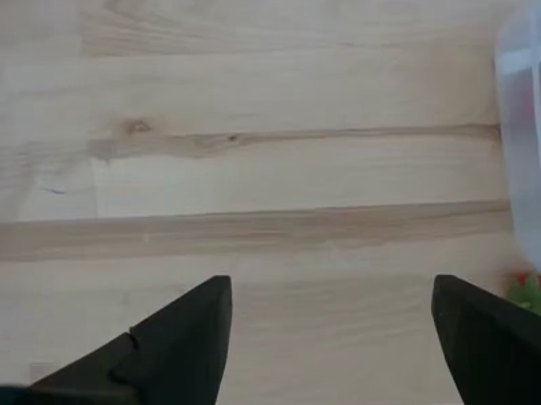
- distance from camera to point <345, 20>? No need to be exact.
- 25 cm
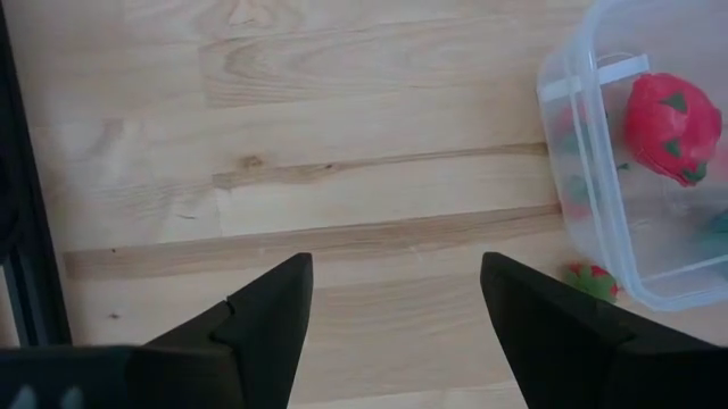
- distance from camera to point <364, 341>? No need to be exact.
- 29 cm
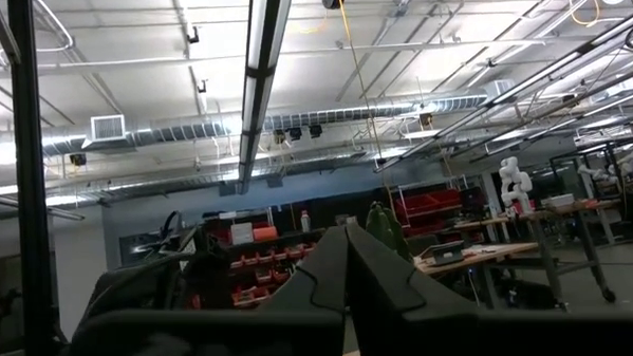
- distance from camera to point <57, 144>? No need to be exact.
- 337 cm
